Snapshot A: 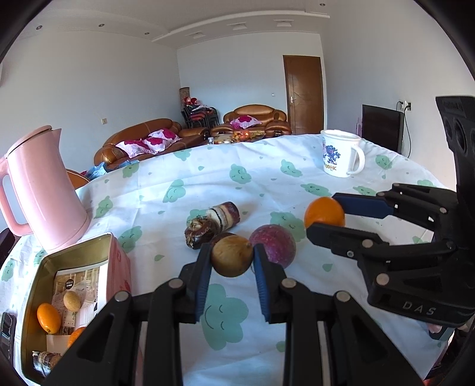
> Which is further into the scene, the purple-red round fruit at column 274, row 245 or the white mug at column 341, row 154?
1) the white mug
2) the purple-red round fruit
1
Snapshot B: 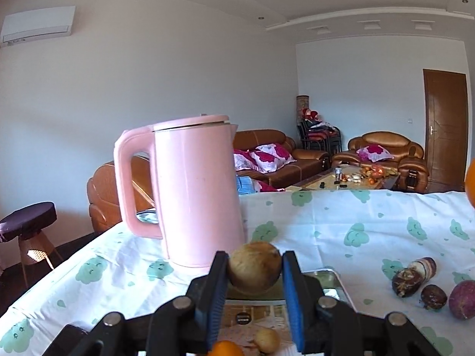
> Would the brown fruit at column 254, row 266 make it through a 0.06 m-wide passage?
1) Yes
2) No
1
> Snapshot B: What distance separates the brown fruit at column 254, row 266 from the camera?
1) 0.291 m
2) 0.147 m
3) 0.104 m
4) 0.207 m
3
